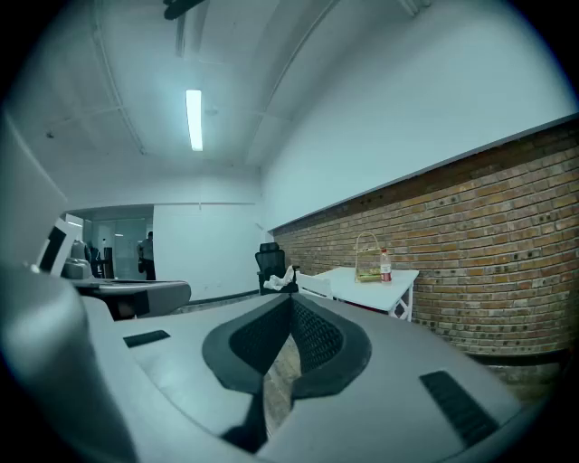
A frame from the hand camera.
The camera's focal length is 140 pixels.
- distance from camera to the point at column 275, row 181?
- Approx. 2.50 m
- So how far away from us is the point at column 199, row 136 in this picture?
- Approx. 1.65 m
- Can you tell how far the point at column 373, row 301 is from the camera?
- Approx. 0.55 m
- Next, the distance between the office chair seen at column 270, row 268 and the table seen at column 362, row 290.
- Approx. 1.68 m
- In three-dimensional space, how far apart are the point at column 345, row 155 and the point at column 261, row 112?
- Approx. 1.49 m
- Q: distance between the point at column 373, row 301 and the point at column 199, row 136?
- Approx. 2.77 m
